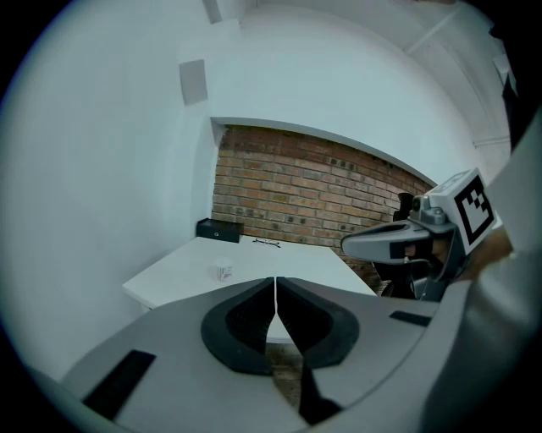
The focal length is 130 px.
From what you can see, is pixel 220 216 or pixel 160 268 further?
pixel 220 216

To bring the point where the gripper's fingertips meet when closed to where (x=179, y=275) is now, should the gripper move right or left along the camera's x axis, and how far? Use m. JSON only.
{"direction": "left", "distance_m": 0.302}

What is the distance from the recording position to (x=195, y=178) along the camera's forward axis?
1.920 ft

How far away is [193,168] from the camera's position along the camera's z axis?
55.4 cm

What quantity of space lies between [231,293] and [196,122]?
780 mm

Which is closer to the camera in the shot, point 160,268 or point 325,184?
point 160,268

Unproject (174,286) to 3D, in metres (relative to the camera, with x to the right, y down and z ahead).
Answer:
(-0.276, 0.202, 0.284)

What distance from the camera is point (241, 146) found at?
28.86 inches

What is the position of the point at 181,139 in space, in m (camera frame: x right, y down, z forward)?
(-0.467, -0.391, 0.522)

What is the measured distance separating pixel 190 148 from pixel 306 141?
2.195 ft

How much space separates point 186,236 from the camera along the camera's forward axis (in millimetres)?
599

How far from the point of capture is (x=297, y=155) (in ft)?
2.441

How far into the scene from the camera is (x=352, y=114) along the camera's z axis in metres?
0.558

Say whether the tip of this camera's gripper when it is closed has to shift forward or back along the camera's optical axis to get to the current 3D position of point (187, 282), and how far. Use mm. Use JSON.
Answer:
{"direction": "forward", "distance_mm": 204}

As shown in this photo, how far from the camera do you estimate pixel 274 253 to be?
0.632 m

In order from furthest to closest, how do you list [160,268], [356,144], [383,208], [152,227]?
[383,208] → [356,144] → [152,227] → [160,268]

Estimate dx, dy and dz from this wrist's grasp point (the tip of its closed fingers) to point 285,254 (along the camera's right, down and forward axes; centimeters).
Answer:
(6.1, 14.8, 51.9)

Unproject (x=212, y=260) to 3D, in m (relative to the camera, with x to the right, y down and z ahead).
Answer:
(-0.237, 0.180, 0.463)

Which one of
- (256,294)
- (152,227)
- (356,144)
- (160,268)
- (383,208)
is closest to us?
(256,294)

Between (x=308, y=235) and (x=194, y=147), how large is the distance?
83.3 centimetres

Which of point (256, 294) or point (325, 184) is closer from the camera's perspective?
point (256, 294)

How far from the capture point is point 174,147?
0.524m

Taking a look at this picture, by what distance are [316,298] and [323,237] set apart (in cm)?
81.7

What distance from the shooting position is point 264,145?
2.405 feet

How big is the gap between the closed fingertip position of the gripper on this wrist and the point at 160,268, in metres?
0.459

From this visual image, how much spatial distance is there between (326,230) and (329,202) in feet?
0.612

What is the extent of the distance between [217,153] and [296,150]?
0.502 metres
